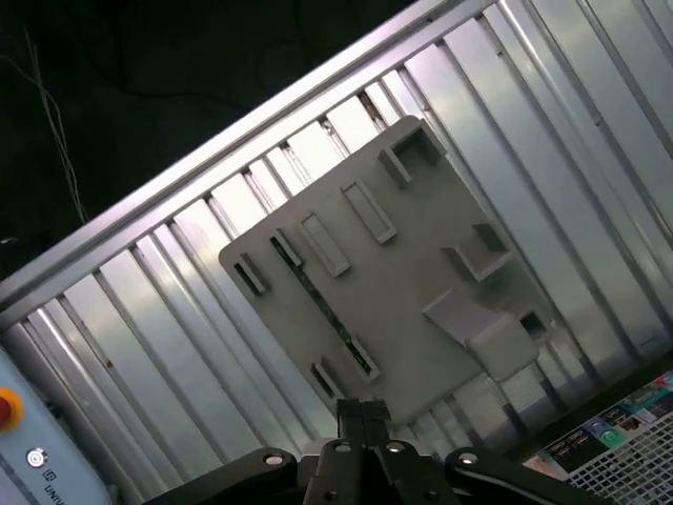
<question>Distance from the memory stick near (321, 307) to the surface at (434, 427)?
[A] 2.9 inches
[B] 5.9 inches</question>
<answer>[B] 5.9 inches</answer>
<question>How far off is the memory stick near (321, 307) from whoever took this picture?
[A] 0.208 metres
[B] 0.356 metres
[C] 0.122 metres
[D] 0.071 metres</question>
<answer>[B] 0.356 metres</answer>
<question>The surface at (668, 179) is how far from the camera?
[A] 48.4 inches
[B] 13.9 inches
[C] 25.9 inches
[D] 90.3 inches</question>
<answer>[B] 13.9 inches</answer>
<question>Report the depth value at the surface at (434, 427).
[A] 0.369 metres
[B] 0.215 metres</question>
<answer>[A] 0.369 metres</answer>
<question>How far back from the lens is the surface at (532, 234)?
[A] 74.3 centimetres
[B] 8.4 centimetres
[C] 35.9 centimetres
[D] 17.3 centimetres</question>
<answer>[C] 35.9 centimetres</answer>
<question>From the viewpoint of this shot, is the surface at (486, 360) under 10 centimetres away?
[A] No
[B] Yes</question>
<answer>[A] No</answer>
